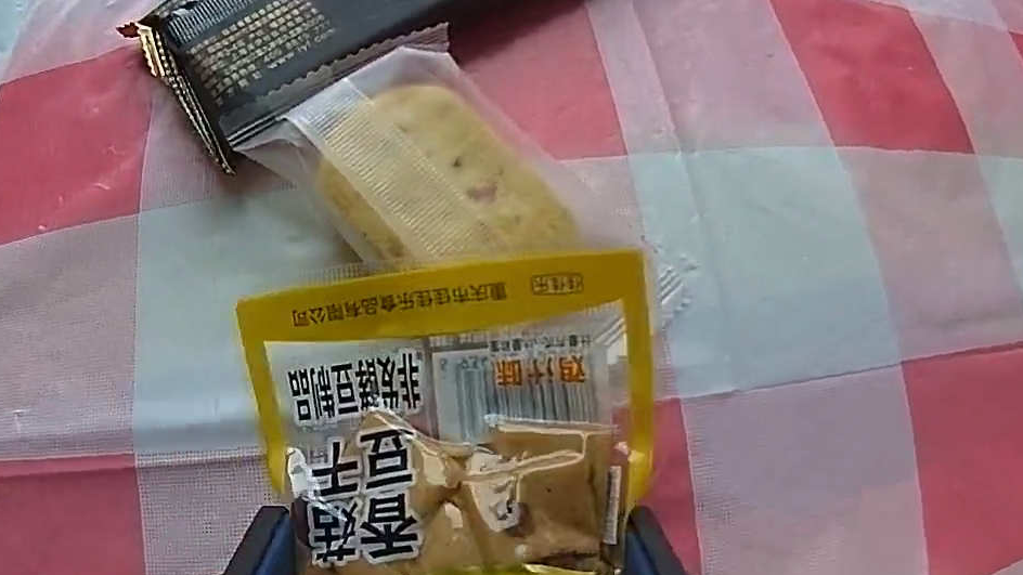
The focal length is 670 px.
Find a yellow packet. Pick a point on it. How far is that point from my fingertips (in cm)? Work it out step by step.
Where the fingertips would meet: pixel (449, 524), depth ≈ 13.1 cm
Yellow packet: pixel (453, 420), depth ≈ 11.1 cm
Ahead = object depth - fingertip depth = 11.1 - 13.1 = -2.0 cm
Right of the fingertips ≈ 0.1 cm
Down from the fingertips ≈ -2.3 cm
Distance = sqrt(ahead^2 + right^2 + down^2) = sqrt((-2.0)^2 + 0.1^2 + (-2.3)^2) = 3.0 cm
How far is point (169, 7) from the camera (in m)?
0.141
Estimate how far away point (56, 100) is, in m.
0.152
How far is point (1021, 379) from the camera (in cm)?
12.7
